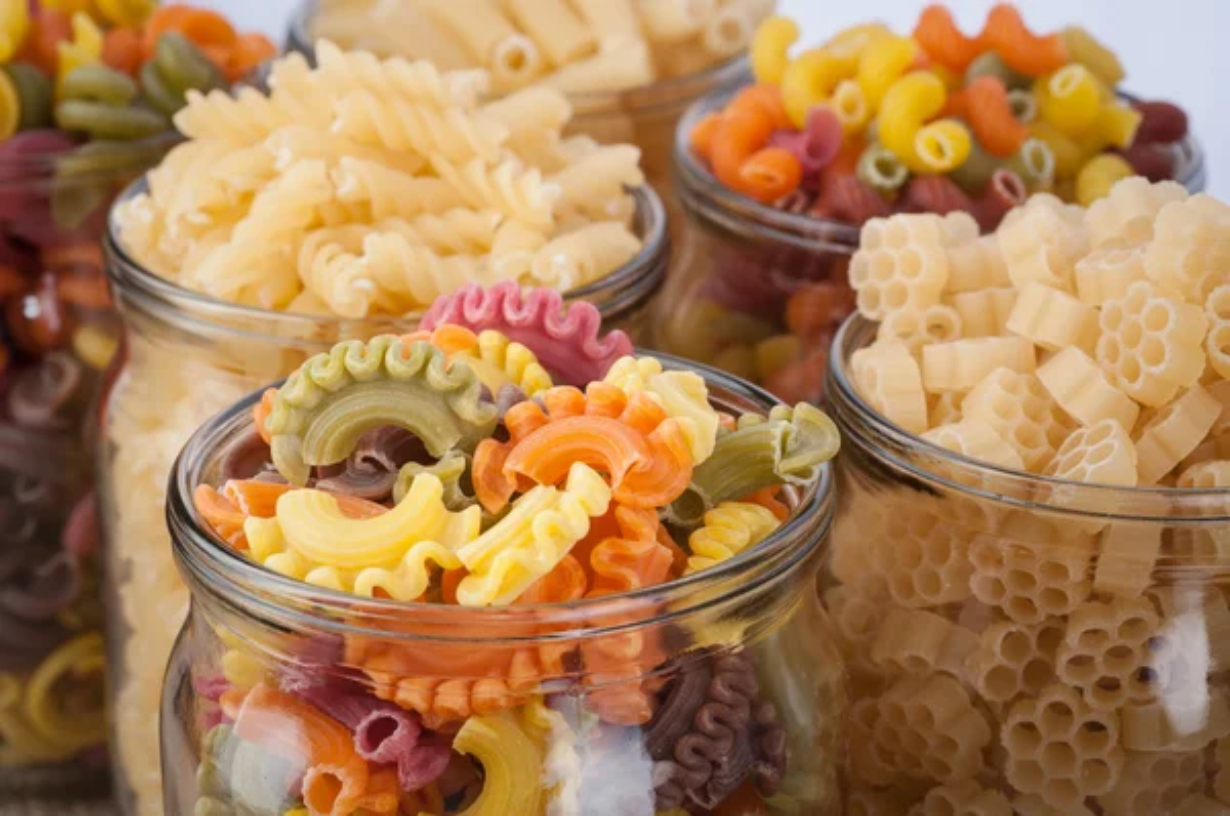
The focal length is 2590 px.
Taking depth into account, the green pasta piece at (376, 402) and the jar rim at (572, 614) are 4.5 centimeters apart.
The physical width of the orange pasta piece at (989, 115) comes out to 0.8 centimeters.
The real-world length of the green pasta piece at (376, 402) comes to approximately 2.9 centimeters.
